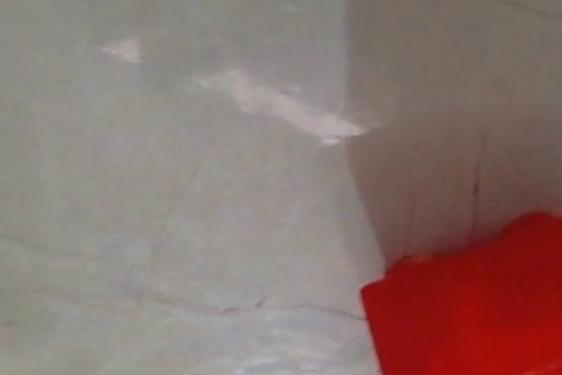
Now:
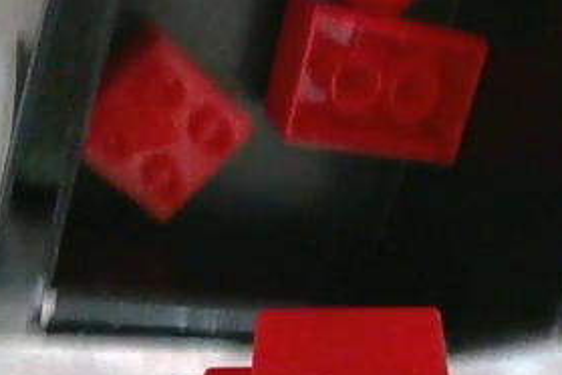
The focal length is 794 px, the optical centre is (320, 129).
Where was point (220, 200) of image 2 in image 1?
out of view
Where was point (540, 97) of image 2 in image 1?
out of view
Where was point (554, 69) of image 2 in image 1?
out of view
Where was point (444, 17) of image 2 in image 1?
out of view
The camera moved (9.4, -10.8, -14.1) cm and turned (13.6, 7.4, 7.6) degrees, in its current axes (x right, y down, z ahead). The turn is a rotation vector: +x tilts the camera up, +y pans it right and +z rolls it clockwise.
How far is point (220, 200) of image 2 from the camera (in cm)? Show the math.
In image 1: out of view, so can't triangulate
Depth by eye ≈ 21.1 cm
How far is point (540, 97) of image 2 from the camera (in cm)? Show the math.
In image 1: out of view, so can't triangulate
Depth by eye ≈ 18.2 cm
